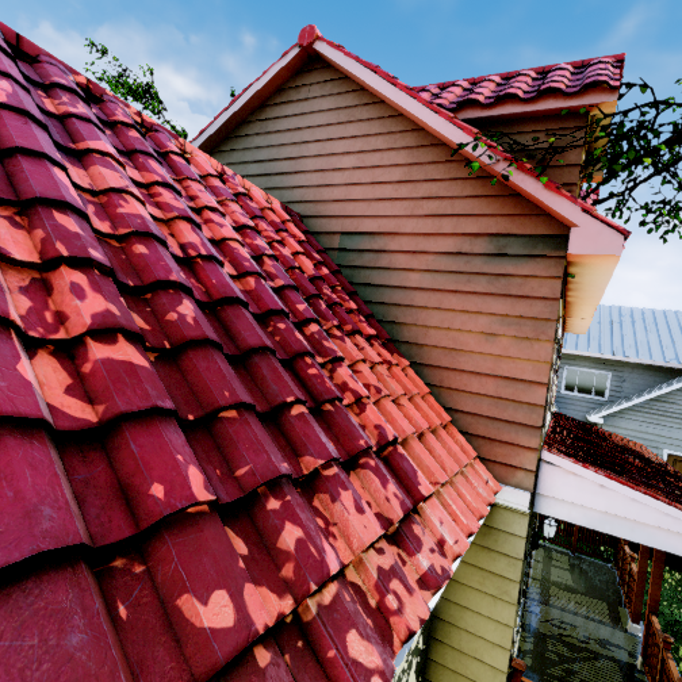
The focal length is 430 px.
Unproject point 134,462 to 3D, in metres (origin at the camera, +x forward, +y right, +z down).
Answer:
(1.55, -0.75, 0.44)

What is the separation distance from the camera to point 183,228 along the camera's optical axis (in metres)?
3.14

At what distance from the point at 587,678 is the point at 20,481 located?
28.4ft

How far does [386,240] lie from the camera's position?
6.17m

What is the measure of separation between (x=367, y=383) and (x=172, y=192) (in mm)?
2370

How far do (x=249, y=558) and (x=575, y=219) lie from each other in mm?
4847

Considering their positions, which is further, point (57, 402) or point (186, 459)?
point (186, 459)

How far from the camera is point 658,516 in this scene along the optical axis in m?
4.68

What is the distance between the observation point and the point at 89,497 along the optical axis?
1.39 meters

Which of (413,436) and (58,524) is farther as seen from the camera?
(413,436)

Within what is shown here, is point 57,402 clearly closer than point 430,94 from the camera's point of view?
Yes

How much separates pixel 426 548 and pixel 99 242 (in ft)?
8.78

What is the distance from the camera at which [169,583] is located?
1.39 metres

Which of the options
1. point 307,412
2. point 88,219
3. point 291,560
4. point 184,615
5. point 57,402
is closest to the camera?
point 184,615

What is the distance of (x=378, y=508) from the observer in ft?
9.17

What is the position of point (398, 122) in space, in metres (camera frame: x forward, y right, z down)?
(6.23, 0.82, -3.19)

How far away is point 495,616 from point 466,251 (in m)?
4.34

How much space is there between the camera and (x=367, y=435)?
3415mm

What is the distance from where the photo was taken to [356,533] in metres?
2.32

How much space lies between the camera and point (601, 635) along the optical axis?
818 cm

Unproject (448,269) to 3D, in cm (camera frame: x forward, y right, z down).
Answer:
(574, 140, -94)

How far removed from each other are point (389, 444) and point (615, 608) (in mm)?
8950

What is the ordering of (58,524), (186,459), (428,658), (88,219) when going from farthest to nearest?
(428,658) → (88,219) → (186,459) → (58,524)
